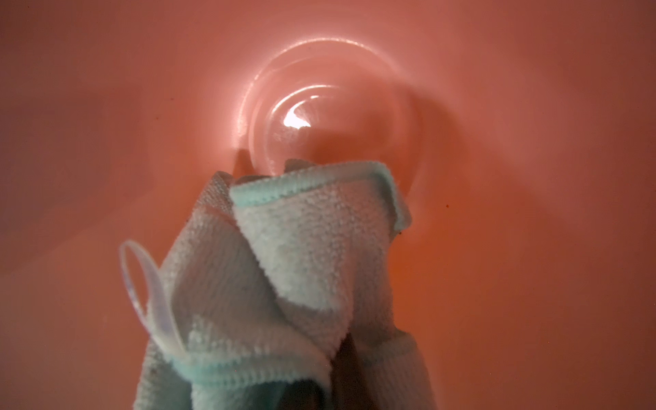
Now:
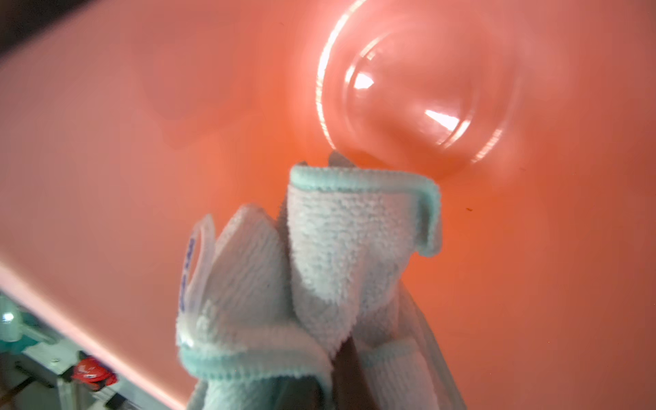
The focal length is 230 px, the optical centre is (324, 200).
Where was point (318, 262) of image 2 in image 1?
moved
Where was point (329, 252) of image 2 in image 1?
moved
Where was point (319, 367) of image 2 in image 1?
moved
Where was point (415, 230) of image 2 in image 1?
moved
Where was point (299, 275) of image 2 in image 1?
moved
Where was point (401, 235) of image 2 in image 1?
moved
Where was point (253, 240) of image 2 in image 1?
moved
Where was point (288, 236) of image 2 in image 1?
moved
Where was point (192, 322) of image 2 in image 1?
moved
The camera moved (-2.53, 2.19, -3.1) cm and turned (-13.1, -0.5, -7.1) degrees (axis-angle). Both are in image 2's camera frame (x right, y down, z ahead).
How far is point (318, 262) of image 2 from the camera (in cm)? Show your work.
Same point in image 1: it moved, so can't triangulate
Depth ≈ 6.8 cm
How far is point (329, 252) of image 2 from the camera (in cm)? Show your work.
Same point in image 1: it moved, so can't triangulate
Depth ≈ 6.8 cm
